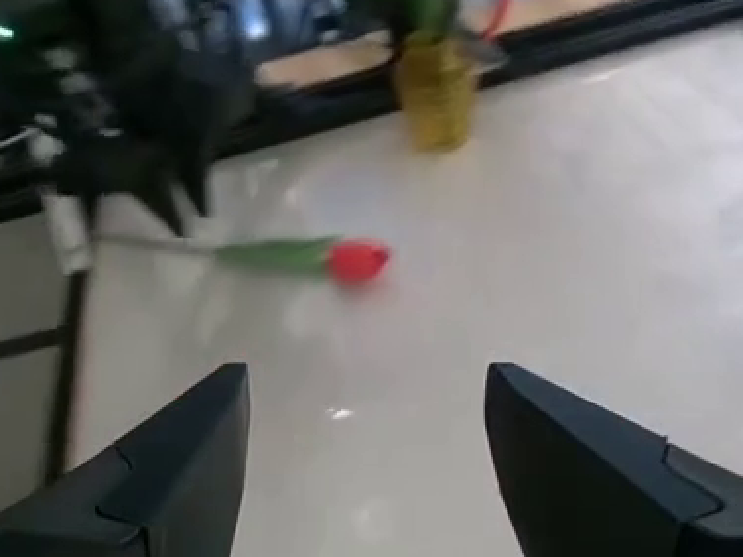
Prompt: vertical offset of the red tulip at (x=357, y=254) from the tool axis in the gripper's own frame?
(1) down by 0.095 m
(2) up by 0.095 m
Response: 1

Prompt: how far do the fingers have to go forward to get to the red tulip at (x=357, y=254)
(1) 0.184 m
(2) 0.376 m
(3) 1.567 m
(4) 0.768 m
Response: 2

